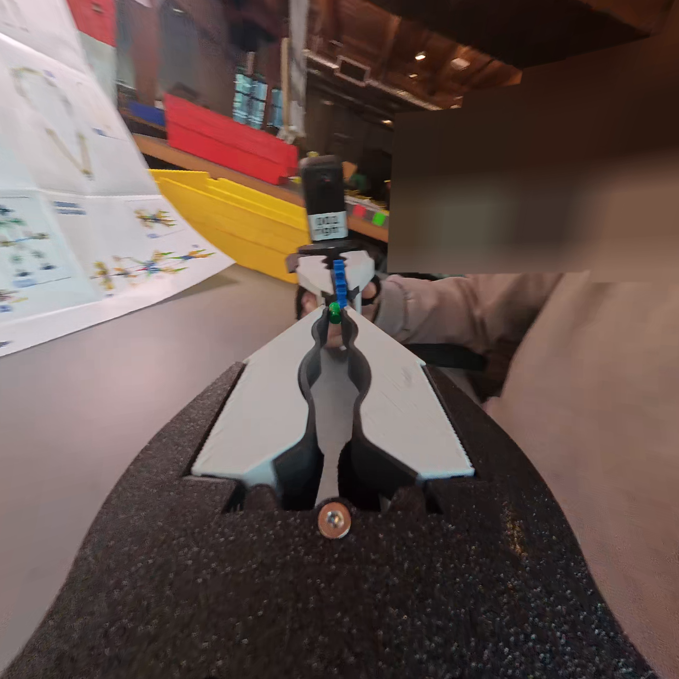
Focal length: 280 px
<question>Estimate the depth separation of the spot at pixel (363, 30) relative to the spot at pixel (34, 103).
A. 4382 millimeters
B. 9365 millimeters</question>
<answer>A</answer>
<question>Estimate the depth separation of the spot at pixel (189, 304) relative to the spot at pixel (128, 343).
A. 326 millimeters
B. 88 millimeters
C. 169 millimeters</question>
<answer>B</answer>
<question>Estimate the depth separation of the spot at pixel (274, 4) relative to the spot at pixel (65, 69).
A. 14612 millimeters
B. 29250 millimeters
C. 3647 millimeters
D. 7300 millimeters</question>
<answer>C</answer>
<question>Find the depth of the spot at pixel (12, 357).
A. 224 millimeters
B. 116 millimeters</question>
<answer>A</answer>
